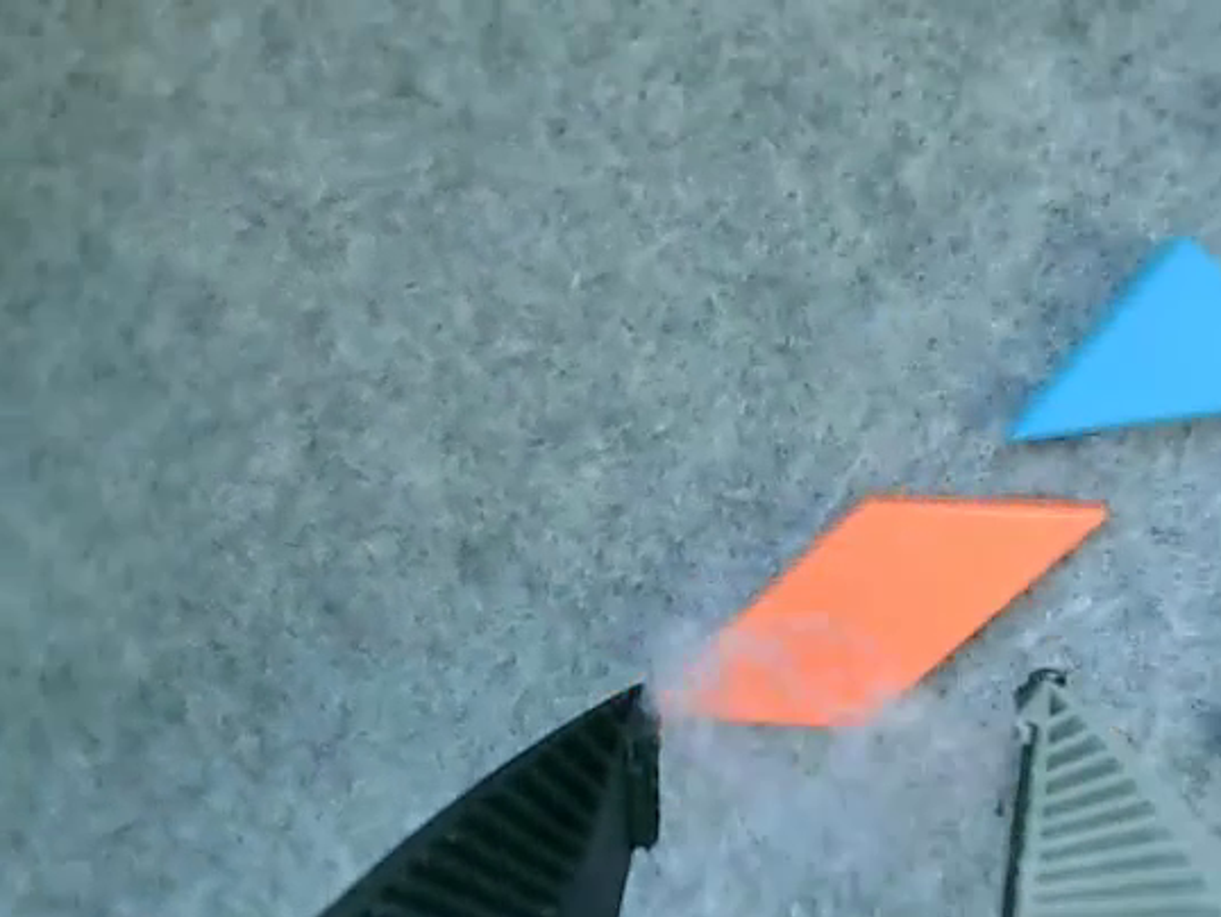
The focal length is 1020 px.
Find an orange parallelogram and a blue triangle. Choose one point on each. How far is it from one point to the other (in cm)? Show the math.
Orange parallelogram: pixel (902, 595), depth ≈ 14.9 cm
Blue triangle: pixel (1185, 350), depth ≈ 13.7 cm
Difference in the image plane ≈ 4.8 cm
Depth difference = 14.9 − 13.7 = 1.2 cm
Straight-line distance = √(difference in the image plane² + depth difference²) = √(4.8² + 1.2²) = 4.9 cm
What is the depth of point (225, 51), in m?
0.155
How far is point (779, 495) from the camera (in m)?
0.158
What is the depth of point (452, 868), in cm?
9.4
